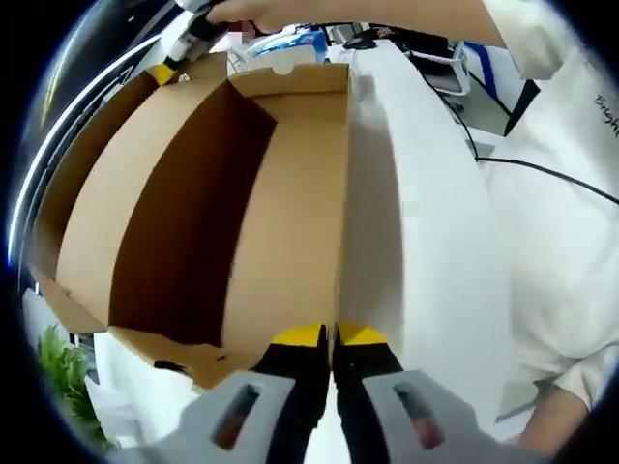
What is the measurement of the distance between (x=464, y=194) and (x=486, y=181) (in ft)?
0.276

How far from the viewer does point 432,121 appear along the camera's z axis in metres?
0.216

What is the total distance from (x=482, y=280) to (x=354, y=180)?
16.0cm

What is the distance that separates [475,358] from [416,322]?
0.067 meters

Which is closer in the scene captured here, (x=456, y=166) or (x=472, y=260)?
(x=472, y=260)

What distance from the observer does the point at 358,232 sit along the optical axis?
0.183 metres

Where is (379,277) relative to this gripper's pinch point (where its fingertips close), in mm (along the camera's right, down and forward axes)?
(49, -15, 38)

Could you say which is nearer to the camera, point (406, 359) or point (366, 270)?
point (406, 359)

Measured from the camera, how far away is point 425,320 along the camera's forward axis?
0.449 feet

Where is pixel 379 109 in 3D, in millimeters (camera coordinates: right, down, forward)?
(81, -182, 248)

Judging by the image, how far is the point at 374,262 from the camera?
16.8 centimetres

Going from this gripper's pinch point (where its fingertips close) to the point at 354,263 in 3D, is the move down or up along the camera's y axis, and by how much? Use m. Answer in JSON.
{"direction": "up", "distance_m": 0.026}

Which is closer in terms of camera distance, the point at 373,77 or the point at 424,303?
the point at 424,303

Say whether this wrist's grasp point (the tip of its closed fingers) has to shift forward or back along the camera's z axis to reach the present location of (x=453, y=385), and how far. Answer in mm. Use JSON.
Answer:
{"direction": "back", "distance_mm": 19}

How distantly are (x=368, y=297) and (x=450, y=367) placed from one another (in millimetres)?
96

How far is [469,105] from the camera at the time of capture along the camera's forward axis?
1227 mm

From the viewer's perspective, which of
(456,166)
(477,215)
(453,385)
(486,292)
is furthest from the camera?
(456,166)

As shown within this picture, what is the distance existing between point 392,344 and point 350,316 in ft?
0.137

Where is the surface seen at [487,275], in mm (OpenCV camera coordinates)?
(142, 36, 132)

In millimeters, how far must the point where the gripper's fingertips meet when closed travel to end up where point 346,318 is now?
42

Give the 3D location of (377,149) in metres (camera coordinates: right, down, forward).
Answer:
(0.063, -0.100, 0.217)

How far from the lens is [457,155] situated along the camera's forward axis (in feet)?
0.610

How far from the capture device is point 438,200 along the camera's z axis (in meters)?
0.173

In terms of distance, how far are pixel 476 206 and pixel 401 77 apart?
29.7 cm

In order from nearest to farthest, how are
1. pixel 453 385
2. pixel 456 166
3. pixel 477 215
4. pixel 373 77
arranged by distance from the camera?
pixel 453 385
pixel 477 215
pixel 456 166
pixel 373 77

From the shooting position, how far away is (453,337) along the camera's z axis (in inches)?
4.85

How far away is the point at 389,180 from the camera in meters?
0.197
